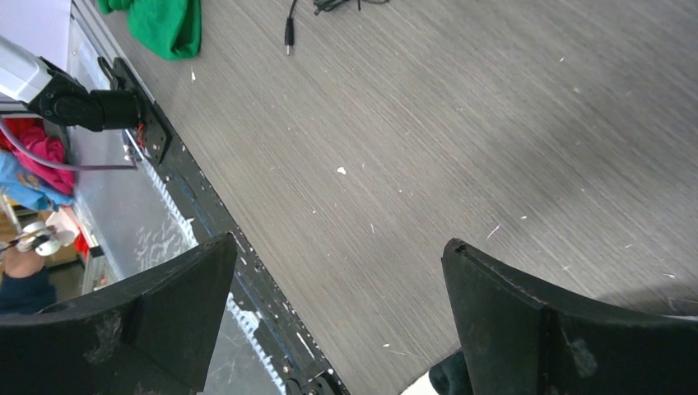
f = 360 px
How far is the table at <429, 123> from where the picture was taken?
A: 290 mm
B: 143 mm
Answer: A: 290 mm
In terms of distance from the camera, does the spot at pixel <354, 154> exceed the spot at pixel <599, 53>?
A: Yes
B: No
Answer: A: Yes
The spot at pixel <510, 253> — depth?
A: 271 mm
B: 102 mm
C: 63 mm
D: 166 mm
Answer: A: 271 mm
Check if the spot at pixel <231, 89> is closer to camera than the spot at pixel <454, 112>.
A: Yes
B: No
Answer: B: No
